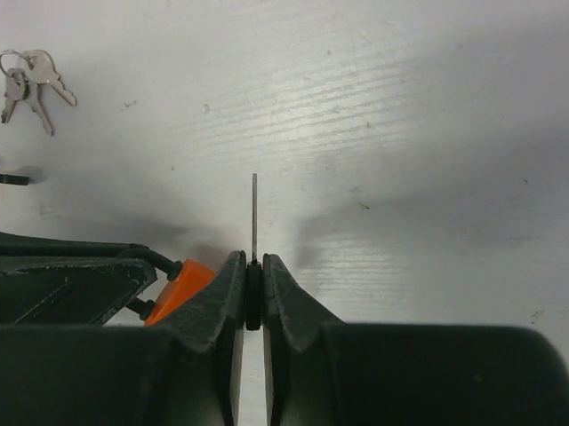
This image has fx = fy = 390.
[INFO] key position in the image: (253, 213)
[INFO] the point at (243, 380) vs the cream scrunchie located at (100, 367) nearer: not in frame
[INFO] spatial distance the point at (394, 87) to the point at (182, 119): 10.6 centimetres
